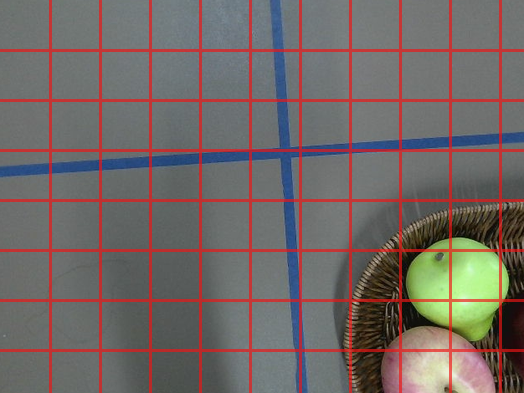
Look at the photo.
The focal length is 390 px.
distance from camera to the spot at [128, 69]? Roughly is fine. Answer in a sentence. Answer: The depth of the spot at [128, 69] is 14 inches.
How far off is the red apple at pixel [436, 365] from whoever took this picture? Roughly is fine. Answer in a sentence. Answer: The depth of the red apple at pixel [436, 365] is 11 inches.
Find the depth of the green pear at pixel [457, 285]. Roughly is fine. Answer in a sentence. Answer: The green pear at pixel [457, 285] has a depth from the camera of 12 inches.
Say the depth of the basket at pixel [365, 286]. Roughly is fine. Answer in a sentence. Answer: The camera sees the basket at pixel [365, 286] at a depth of 13 inches.
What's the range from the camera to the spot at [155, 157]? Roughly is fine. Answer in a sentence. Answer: The spot at [155, 157] appears at a camera distance of 14 inches.
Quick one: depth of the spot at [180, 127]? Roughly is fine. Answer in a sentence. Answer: The spot at [180, 127] has a depth from the camera of 14 inches.
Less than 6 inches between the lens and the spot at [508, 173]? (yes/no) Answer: no
